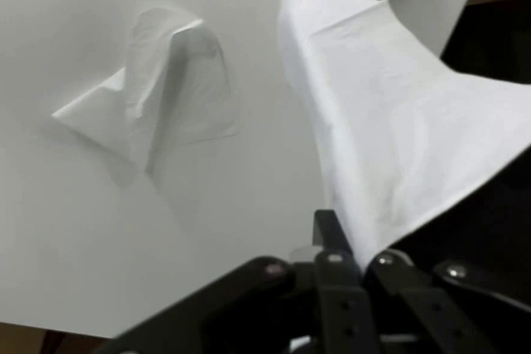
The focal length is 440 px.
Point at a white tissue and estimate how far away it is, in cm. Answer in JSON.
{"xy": [162, 104], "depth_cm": 51.3}
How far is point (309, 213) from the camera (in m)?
0.608
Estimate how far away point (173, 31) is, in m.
0.469
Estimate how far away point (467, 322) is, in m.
0.093
